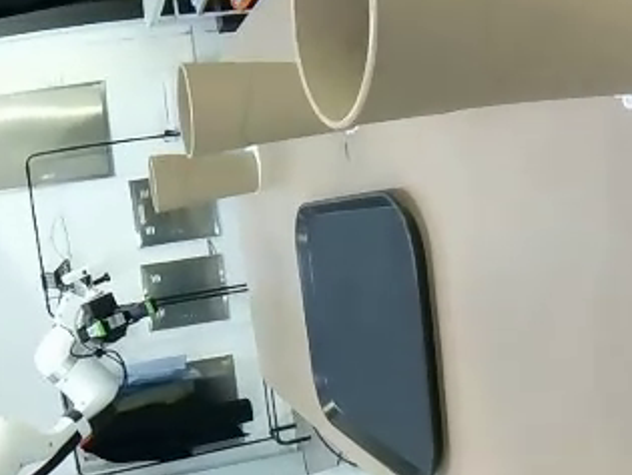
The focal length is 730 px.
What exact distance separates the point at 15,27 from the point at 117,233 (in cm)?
150.9

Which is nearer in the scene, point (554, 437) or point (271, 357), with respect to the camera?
point (554, 437)

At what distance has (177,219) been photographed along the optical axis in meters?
4.348

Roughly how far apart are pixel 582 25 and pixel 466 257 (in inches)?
10.82

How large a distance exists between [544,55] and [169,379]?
4.070 metres

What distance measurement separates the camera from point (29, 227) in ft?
13.593

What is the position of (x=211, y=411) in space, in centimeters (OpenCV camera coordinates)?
(-61.5, 101.7, 415.4)

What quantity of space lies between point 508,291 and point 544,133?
11.2 centimetres

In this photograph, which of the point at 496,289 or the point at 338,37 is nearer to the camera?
the point at 338,37

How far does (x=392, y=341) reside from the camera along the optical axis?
2.143 feet

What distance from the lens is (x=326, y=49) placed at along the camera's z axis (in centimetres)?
30.1

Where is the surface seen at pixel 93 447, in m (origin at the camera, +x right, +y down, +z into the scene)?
(-1.305, 1.203, 3.976)

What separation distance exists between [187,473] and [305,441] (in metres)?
0.759

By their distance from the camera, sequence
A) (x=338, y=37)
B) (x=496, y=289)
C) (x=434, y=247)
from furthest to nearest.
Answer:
(x=434, y=247) → (x=496, y=289) → (x=338, y=37)

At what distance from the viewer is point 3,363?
4.050 m

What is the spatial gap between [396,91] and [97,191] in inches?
166.39

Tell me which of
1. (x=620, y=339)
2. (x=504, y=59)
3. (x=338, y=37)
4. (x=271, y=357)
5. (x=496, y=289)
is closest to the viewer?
(x=504, y=59)

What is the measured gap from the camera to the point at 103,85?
430.8cm

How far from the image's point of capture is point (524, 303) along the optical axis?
444 mm

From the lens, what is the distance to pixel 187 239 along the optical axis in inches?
171.28

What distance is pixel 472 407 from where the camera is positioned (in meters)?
0.526

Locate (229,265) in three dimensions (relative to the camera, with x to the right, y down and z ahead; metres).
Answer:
(-0.522, 0.166, 4.395)

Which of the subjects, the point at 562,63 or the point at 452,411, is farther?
the point at 452,411
